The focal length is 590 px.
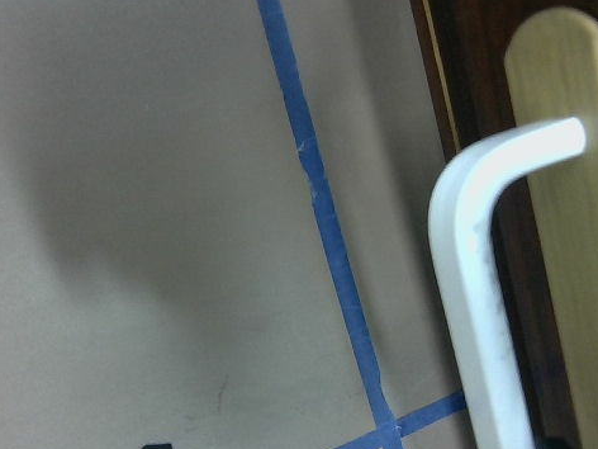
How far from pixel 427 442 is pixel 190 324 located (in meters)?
0.136

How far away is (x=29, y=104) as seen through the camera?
235mm

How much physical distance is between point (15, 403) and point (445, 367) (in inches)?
7.80

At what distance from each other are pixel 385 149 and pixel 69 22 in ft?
0.473

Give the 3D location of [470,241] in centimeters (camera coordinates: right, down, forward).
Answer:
(4.9, 0.5, 16.6)

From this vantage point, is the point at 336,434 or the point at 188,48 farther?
the point at 336,434

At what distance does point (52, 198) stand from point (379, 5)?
16.5 cm

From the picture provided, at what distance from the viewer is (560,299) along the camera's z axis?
20.4cm

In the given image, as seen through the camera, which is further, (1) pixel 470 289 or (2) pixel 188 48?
(2) pixel 188 48

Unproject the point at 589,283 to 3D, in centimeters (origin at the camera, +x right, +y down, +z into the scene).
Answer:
(9.3, 1.9, 18.7)

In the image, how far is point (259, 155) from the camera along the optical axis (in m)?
0.260

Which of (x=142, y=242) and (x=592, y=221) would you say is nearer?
(x=592, y=221)

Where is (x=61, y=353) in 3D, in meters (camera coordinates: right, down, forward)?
(-0.100, 0.054, 0.246)

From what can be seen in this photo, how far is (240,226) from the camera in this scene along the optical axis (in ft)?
0.855

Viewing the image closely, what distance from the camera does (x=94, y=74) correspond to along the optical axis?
24.0 cm

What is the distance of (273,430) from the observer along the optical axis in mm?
273

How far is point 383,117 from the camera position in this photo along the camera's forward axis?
0.273m

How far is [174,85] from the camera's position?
24.8cm

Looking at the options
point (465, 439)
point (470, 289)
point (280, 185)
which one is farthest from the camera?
point (465, 439)

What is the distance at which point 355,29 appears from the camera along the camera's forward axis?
0.266 m

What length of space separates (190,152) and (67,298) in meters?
0.080

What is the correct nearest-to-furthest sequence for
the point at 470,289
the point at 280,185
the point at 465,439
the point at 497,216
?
1. the point at 470,289
2. the point at 497,216
3. the point at 280,185
4. the point at 465,439

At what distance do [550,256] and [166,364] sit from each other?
0.536 feet
